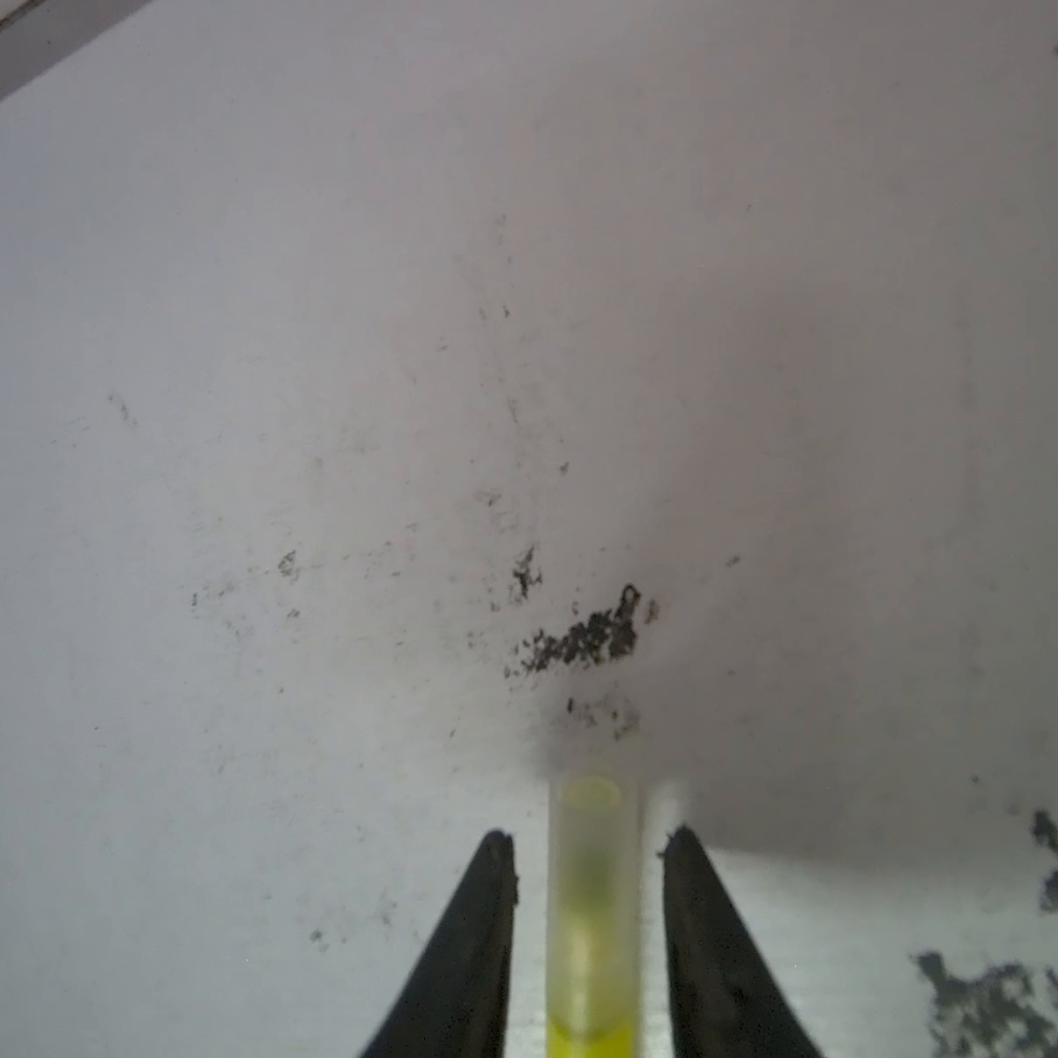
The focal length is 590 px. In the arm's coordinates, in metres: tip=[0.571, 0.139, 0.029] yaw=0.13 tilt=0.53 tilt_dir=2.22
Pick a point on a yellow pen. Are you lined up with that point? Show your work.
Yellow pen: at (593, 917)
Where the gripper would land: (596, 849)
Gap right in the picture ≈ 0.000 m
Gap up in the picture ≈ -0.010 m
Picture right, in the arm's axes = (cos(yaw), sin(yaw)) = (cos(0.13), sin(0.13)) = (0.992, 0.130)
Picture up, in the arm's axes = (-sin(yaw), cos(yaw)) = (-0.130, 0.992)
Move = gap right × picture right + gap up × picture up = 0.000 × (0.992, 0.130) + (-0.010) × (-0.130, 0.992) = (0.001, -0.010) m
New position = tip + move = (0.571, 0.139) + (0.001, -0.010) = (0.572, 0.129) m
Distance to move = √(0.001² + (-0.010)²) = 0.010 m
Lined up (within 0.02 m)? 0.010 < 0.02, so yes
